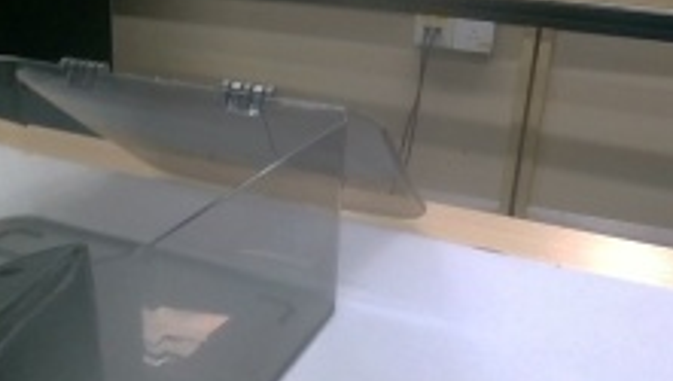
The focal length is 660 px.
Please report the distance between the lens and point (162, 364). Roughly is fine.
Answer:
about 0.2 m
Report the depth value at point (662, 163). Roughly is fine.
Answer:
about 1.4 m
how far away is point (150, 28) from the camera in this shot
Roughly is fine.
Answer:
about 1.7 m
Kindly provide the distance between point (650, 376) and point (150, 28). Roughly is fine.
Answer:
about 1.6 m
